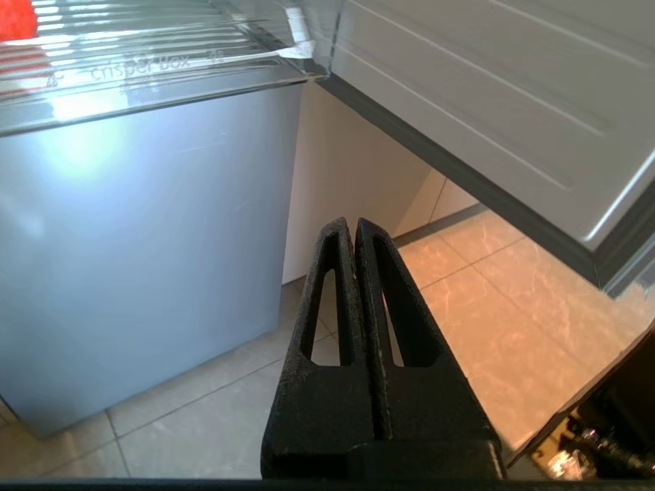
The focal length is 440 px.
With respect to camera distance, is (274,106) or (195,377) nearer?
(274,106)

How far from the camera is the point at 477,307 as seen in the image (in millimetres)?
1382

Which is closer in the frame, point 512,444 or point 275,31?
point 275,31

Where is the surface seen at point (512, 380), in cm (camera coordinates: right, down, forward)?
(51.1, 37.3, 122.2)

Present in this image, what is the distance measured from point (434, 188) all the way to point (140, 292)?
0.898 metres

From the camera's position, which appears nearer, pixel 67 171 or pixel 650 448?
pixel 67 171

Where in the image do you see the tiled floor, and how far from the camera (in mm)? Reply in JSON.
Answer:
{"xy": [491, 327], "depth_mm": 1336}

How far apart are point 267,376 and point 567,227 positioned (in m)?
0.900

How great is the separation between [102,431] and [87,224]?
58.1cm

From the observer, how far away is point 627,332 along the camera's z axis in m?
1.390

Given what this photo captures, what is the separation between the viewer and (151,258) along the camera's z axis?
0.781 m

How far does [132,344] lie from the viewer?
0.903 m

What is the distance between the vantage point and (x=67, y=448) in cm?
95.2

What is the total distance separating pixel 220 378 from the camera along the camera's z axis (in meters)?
1.111

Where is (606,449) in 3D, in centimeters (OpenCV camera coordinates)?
(63.2, 46.3, 100.0)

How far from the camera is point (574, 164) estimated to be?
1.219 feet

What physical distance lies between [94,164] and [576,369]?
1.323m

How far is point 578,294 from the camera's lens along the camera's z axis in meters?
1.476
